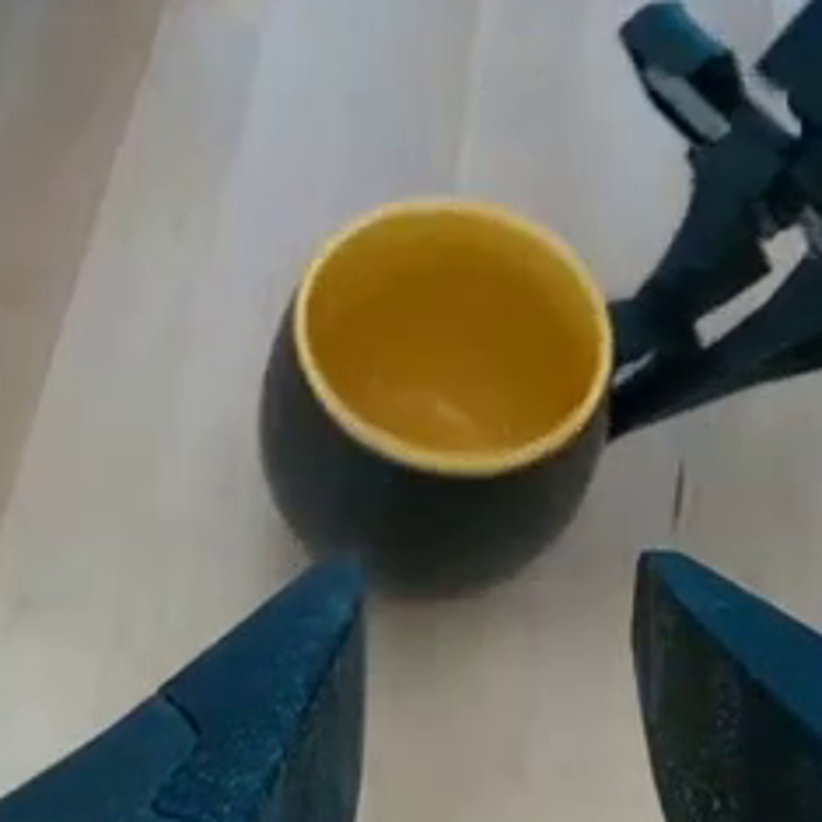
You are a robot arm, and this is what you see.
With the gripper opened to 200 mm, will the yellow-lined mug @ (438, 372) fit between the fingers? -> Yes.
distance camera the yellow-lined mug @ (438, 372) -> About 365 mm.
